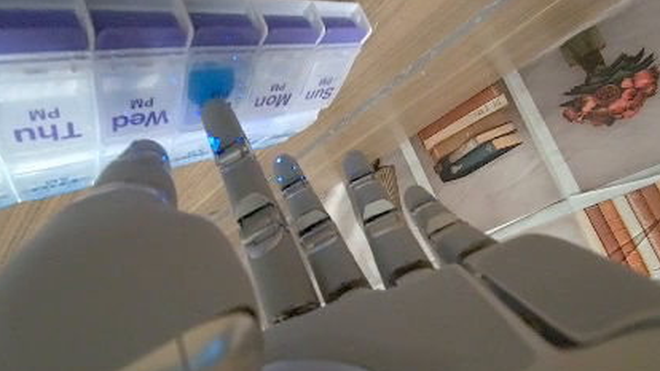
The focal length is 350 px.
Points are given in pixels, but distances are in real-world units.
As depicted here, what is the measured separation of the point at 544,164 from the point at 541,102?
0.077 m

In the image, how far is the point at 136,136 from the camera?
0.145m

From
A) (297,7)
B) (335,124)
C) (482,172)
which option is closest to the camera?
(297,7)

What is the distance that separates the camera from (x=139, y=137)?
14.6 cm

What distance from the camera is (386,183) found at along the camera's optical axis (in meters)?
0.629

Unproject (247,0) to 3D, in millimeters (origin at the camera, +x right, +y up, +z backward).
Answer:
(-34, 69, -146)

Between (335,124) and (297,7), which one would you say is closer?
(297,7)

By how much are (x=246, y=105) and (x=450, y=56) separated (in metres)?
0.232

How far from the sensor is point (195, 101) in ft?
0.494

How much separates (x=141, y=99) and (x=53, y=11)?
37 mm

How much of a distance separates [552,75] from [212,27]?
19.45 inches

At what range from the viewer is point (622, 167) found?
462mm

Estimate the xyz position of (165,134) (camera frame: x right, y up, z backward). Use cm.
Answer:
(-7.4, 2.1, -15.4)

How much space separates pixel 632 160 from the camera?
1.499ft

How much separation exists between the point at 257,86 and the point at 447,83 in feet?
0.974

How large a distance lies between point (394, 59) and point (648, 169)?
0.376 meters

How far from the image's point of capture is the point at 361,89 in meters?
0.299

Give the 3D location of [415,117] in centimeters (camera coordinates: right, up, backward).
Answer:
(11.1, 8.2, -48.4)

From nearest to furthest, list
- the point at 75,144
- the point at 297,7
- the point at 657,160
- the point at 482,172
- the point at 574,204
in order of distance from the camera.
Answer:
1. the point at 75,144
2. the point at 297,7
3. the point at 657,160
4. the point at 574,204
5. the point at 482,172

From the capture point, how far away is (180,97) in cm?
14.4

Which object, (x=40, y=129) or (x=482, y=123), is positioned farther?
(x=482, y=123)

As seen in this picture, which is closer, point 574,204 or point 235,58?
point 235,58

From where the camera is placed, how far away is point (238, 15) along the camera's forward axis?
0.465 feet
